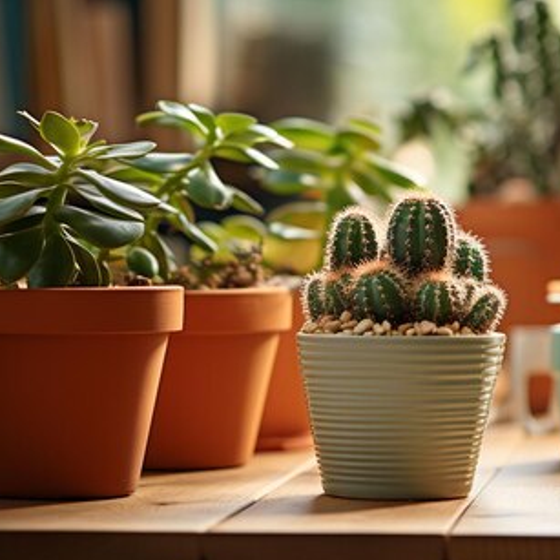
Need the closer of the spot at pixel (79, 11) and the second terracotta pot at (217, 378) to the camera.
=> the second terracotta pot at (217, 378)
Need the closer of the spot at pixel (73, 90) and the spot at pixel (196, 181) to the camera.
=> the spot at pixel (196, 181)
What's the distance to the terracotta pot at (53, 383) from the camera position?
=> 3.9 feet
